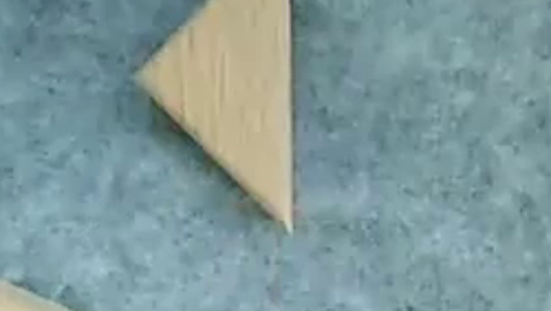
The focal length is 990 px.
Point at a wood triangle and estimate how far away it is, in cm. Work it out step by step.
Position in the image: (230, 87)
Endpoints: (137, 79), (291, 77)
Size in pixels = sqrt((291 - 137)^2 + (79 - 77)^2) = 154 px
Actual size ≈ 2.4 cm
Distance = focal length * actual size / size in pixels = 990 * 2.4 / 154 = 15.4 cm
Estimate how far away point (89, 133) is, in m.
0.165
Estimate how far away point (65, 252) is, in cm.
16.6
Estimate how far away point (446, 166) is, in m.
0.168
